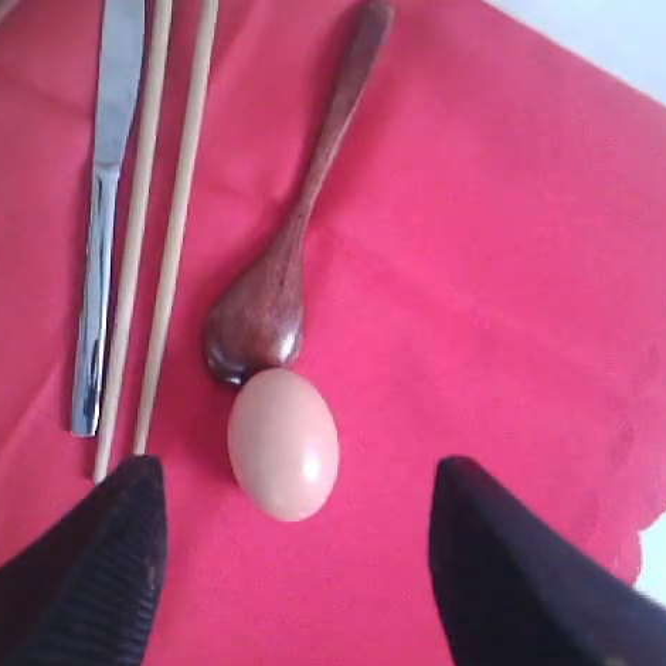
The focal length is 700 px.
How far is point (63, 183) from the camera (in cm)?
28.6
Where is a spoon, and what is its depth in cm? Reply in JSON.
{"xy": [252, 332], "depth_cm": 27.8}
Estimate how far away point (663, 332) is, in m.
0.315
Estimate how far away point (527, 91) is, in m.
0.311
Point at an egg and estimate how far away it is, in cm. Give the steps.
Location: (281, 428)
Opposite edges: (282, 369), (282, 519)
Apparent size = 519 − 369 = 150 px
Real size ≈ 5.5 cm
Depth = focal length × real size / apparent size = 700 × 5.5 / 150 = 25.7 cm
